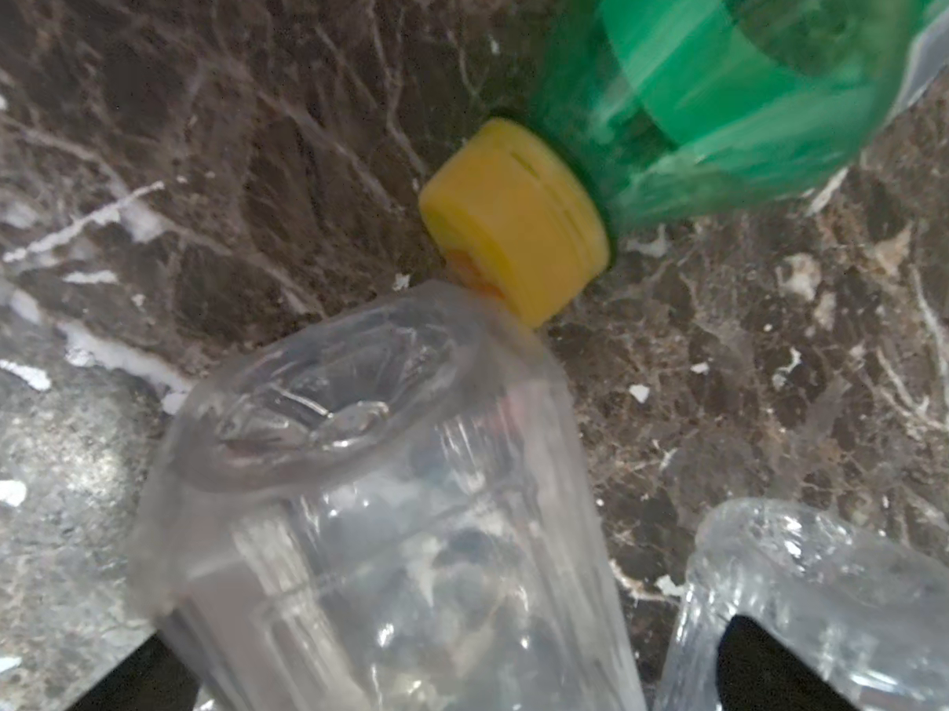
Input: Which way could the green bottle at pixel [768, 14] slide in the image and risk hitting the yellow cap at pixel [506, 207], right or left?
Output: left
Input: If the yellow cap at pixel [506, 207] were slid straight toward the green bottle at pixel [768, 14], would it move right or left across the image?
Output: right
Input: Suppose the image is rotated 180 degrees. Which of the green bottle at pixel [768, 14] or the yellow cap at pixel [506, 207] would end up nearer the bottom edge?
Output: the green bottle
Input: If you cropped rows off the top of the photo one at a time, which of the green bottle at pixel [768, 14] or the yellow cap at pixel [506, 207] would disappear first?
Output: the green bottle
